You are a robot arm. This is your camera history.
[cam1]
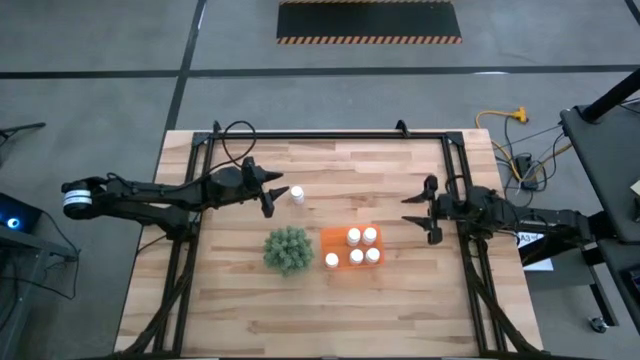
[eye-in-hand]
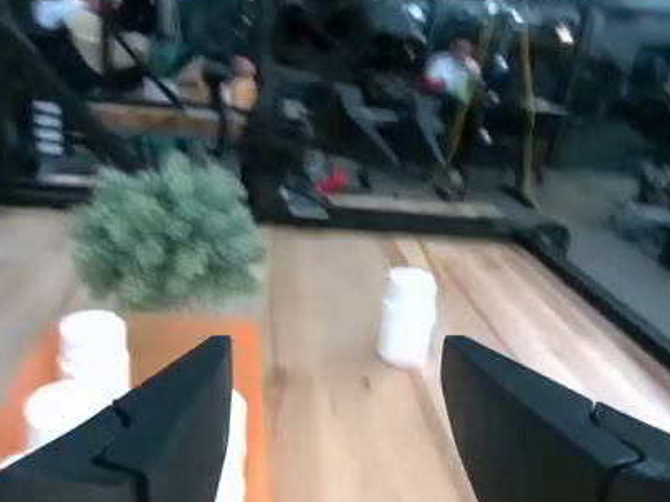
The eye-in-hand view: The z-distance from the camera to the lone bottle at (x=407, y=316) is 433 millimetres.
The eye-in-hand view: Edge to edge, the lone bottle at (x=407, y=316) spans 43 millimetres.
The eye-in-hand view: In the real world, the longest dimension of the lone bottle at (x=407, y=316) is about 82 millimetres.
